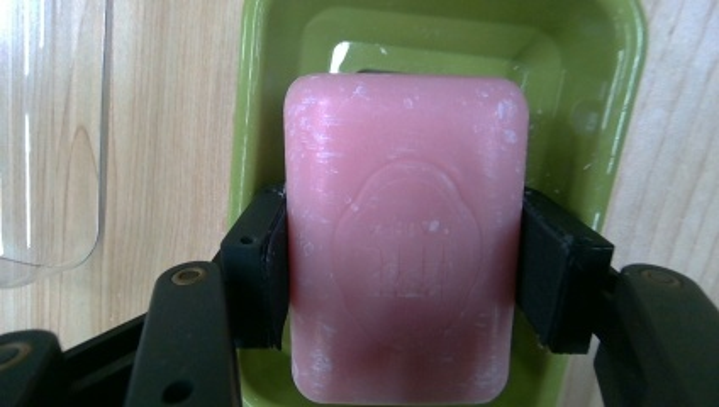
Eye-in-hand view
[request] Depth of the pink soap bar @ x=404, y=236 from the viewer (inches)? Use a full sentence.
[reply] The pink soap bar @ x=404, y=236 is at a depth of 3 in.
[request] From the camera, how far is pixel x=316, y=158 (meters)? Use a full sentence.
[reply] The camera is separated from pixel x=316, y=158 by 0.08 m.
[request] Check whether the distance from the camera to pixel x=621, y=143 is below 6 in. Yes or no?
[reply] yes
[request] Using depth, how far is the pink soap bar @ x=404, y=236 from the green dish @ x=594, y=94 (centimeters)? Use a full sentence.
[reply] The 3D distance between the pink soap bar @ x=404, y=236 and the green dish @ x=594, y=94 comes to 6 cm.
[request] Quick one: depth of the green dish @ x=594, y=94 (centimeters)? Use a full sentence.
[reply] The green dish @ x=594, y=94 sits 9 cm from the camera.
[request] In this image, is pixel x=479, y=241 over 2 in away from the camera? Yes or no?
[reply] yes
